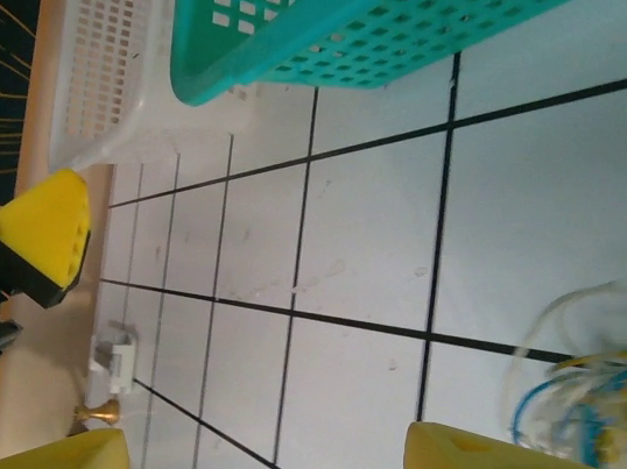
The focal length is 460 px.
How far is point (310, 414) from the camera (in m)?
0.273
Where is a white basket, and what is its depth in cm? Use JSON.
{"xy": [126, 30], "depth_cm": 49.1}
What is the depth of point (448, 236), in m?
0.212
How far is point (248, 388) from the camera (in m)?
0.326
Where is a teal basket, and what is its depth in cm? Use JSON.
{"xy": [349, 42], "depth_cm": 18.4}
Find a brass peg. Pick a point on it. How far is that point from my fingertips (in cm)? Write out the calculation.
Where the fingertips would meet: pixel (263, 450), depth ≈ 9.3 cm
Brass peg: pixel (107, 412), depth ≈ 51.9 cm
Ahead = object depth − fingertip depth = 51.9 − 9.3 = 42.6 cm
Right of the fingertips ≈ -16.7 cm
Down from the fingertips ≈ 11.5 cm
Straight-line distance = √(ahead² + right² + down²) = √(42.6² + (-16.7)² + 11.5²) = 47.2 cm
